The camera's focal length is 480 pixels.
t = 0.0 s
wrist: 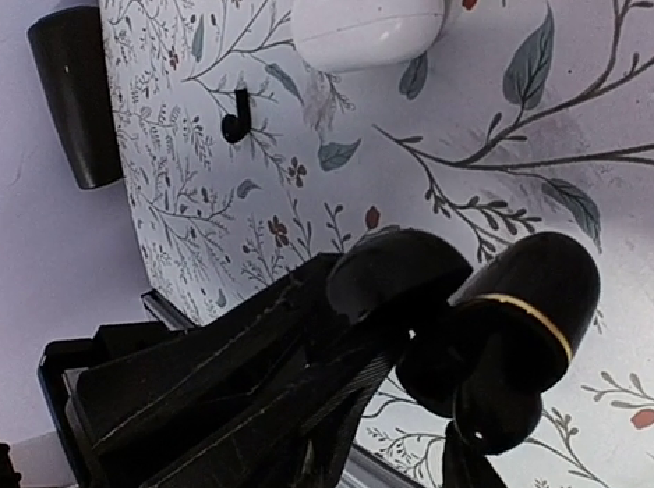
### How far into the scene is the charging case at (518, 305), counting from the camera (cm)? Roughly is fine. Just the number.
7

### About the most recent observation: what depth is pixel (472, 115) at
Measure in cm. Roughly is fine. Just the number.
15

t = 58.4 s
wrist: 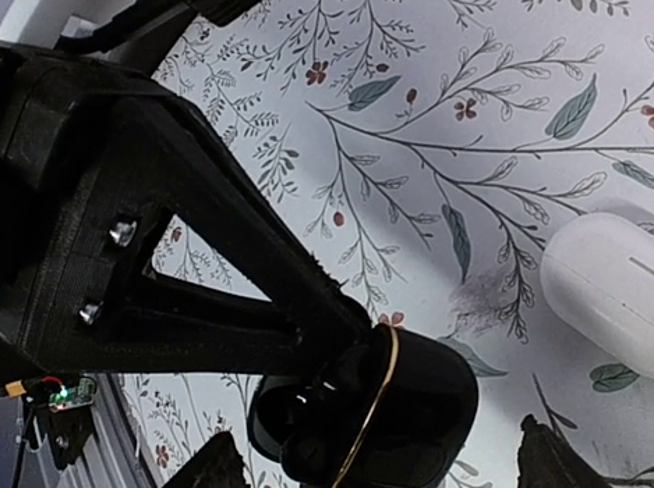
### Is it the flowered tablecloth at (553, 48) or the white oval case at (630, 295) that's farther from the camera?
flowered tablecloth

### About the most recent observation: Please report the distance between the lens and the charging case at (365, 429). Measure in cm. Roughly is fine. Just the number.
10

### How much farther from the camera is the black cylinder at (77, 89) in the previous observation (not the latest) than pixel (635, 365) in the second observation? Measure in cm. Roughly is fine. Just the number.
35

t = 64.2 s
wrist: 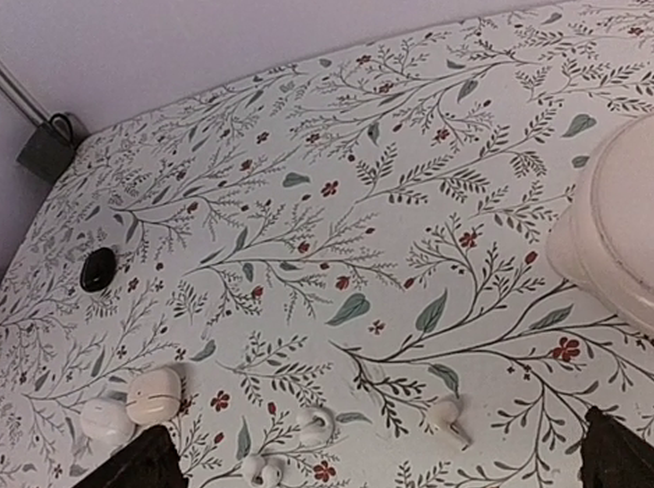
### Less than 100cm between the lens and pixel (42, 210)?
yep

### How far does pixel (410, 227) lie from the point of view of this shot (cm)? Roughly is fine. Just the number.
35

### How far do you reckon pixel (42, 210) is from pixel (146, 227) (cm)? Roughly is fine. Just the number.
37

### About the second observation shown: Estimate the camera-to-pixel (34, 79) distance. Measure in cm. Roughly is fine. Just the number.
7

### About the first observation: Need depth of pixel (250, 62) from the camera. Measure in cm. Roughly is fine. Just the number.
24

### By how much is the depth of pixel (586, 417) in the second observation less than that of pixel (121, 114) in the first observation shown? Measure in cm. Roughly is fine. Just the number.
34

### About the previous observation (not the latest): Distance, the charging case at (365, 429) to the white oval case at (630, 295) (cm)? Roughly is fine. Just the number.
9

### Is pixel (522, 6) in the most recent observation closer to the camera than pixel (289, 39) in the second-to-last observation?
nope

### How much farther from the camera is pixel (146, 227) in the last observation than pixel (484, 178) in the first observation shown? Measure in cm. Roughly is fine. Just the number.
38

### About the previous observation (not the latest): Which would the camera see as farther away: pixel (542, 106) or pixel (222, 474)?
pixel (542, 106)

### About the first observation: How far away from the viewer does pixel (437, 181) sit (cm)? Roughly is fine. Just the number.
17

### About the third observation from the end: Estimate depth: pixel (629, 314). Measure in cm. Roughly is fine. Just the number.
12

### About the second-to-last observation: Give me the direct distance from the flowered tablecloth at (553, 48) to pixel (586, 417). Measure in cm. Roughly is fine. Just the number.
16

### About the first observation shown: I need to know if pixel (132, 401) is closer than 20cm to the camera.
yep

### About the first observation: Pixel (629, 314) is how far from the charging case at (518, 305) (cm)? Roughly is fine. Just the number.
8

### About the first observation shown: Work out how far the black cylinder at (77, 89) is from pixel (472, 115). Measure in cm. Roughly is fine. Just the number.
49

